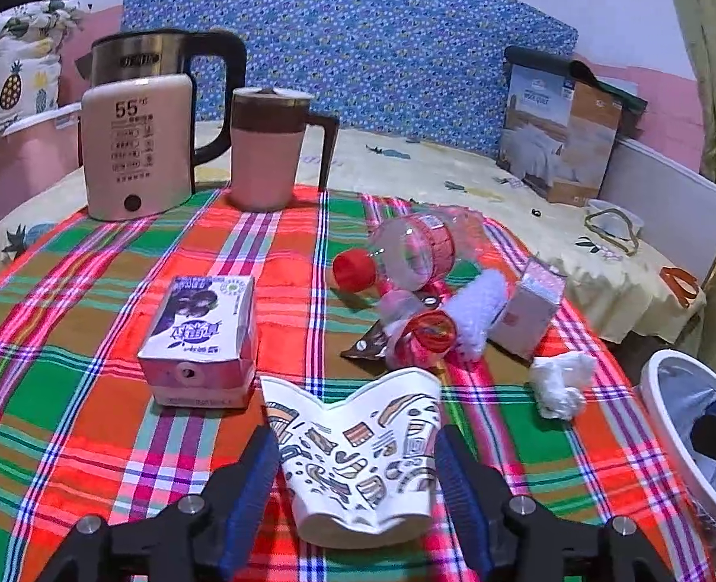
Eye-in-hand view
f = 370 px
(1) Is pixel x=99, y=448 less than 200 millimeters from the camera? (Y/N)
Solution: Y
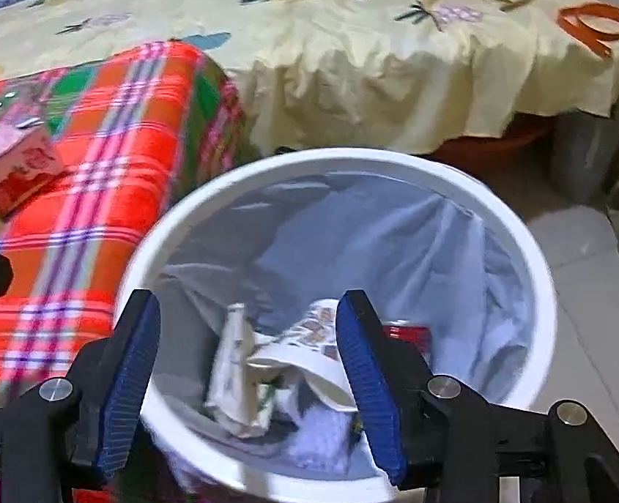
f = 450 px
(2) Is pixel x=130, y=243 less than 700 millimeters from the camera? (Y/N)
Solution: Y
